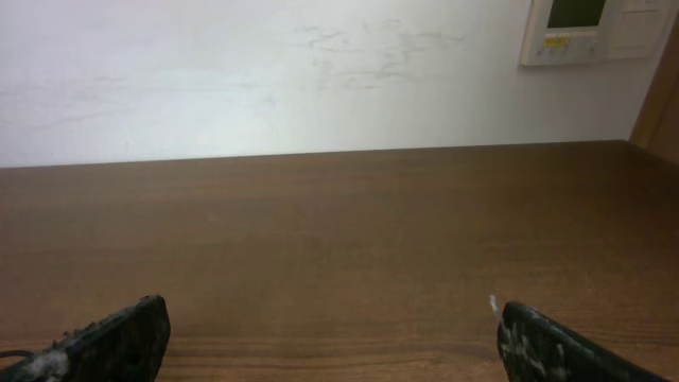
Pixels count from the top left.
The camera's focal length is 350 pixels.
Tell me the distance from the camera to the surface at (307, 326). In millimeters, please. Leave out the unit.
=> 296
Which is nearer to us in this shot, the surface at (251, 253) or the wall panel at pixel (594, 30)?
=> surface at (251, 253)
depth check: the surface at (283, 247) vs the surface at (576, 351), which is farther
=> surface at (283, 247)
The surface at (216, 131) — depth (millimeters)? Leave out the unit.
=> 603
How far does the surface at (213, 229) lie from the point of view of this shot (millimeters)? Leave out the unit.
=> 429
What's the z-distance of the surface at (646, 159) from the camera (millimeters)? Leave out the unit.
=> 560
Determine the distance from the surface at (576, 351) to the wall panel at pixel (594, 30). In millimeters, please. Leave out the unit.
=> 672
